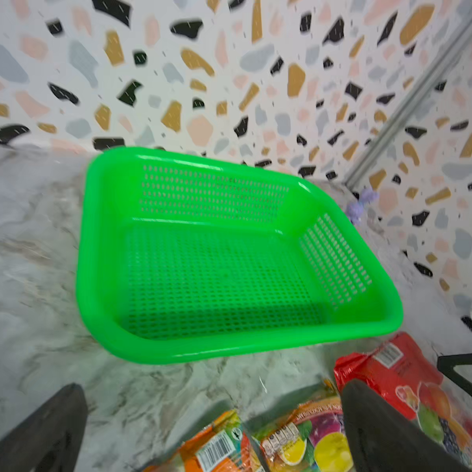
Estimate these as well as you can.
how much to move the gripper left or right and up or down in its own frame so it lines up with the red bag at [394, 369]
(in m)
0.221 meters to the right; 0.183 meters down
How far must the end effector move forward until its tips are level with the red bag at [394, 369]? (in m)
0.161 meters
